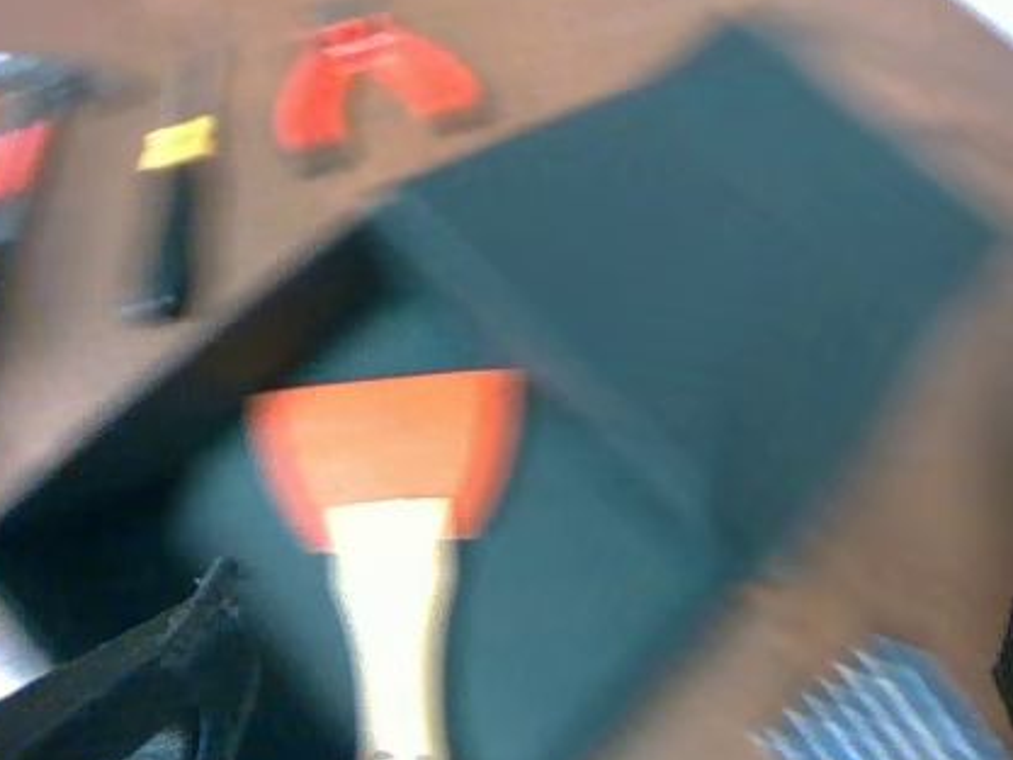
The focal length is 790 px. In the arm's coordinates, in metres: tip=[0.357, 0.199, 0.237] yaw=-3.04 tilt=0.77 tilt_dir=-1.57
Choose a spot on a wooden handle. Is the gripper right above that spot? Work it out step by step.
Wooden handle: at (397, 557)
Spot straight below the gripper: (563, 649)
Error right in the image: about -0.070 m
Error up in the image: about 0.036 m
Image right, in the arm's axes = (cos(yaw), sin(yaw)) = (cos(-3.04), sin(-3.04)) = (-0.995, -0.101)
Image up, in the arm's axes = (-sin(yaw), cos(yaw)) = (0.101, -0.995)
Move = error right * image right + error up * image up = -0.070 * (-0.995, -0.101) + 0.036 * (0.101, -0.995) = (0.073, -0.029) m
Goal = tip + move = (0.357, 0.199) + (0.073, -0.029) = (0.430, 0.170) m
Length of the move = sqrt(0.073^2 + (-0.029)^2) = 0.079 m
Lined up (within 0.02 m)? 0.079 >= 0.02, so no
